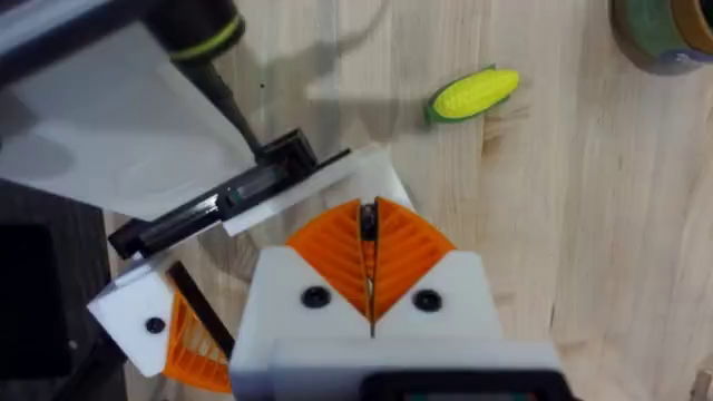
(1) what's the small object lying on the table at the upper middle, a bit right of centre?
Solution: it's a toy ear of corn.
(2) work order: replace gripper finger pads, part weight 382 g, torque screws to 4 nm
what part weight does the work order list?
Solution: the work order lists a part weight of 382 g.
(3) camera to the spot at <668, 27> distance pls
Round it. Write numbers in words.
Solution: thirty-three centimetres
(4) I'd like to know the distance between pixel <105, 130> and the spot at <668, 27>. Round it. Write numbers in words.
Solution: forty centimetres
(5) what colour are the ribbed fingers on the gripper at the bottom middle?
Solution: bright orange
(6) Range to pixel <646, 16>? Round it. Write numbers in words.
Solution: thirty-four centimetres
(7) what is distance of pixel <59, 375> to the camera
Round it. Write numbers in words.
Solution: one hundred thirty-one centimetres
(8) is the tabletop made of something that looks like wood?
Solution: yes, it has a light wood grain look.
